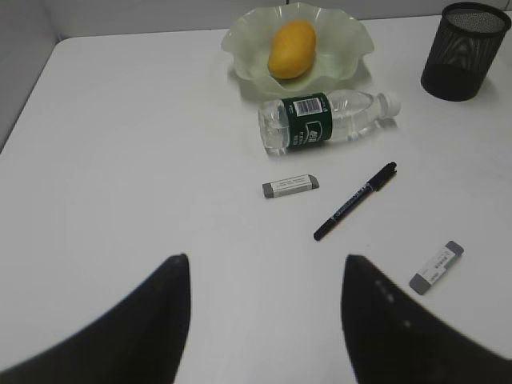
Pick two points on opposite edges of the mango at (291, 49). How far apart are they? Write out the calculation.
Physical span ≈ 6.5 cm
Endpoints: (272, 47), (314, 52)
Span in pixels = √((314 − 272)² + (52 − 47)²) = 42 px
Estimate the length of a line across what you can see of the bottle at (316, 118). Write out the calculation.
Physical span ≈ 17.4 cm
Endpoints: (260, 126), (399, 107)
Span in pixels = √((399 − 260)² + (126 − 107)²) = 140 px
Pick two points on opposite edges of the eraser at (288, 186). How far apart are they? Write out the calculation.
Physical span ≈ 6.5 cm
Endpoints: (263, 192), (317, 180)
Span in pixels = √((317 − 263)² + (192 − 180)²) = 55 px
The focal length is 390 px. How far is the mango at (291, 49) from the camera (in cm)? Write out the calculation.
Distance = focal length × physical span ÷ span in pixels = 390 × 6.5 ÷ 42 = 60.4 cm
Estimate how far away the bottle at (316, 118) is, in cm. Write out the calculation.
Distance = focal length × physical span ÷ span in pixels = 390 × 17.4 ÷ 140 = 48.5 cm
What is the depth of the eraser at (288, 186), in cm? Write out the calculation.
Distance = focal length × physical span ÷ span in pixels = 390 × 6.5 ÷ 55 = 46.1 cm
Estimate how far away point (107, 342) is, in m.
0.074
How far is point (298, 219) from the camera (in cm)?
42.3
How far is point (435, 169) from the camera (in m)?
0.464
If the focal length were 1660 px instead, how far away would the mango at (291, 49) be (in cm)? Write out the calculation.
Distance = focal length × physical span ÷ span in pixels = 1660 × 6.5 ÷ 42 = 256.9 cm
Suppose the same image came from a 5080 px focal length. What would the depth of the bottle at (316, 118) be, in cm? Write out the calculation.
Distance = focal length × physical span ÷ span in pixels = 5080 × 17.4 ÷ 140 = 631.4 cm
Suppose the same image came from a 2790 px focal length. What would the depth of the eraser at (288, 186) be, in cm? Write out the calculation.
Distance = focal length × physical span ÷ span in pixels = 2790 × 6.5 ÷ 55 = 329.7 cm
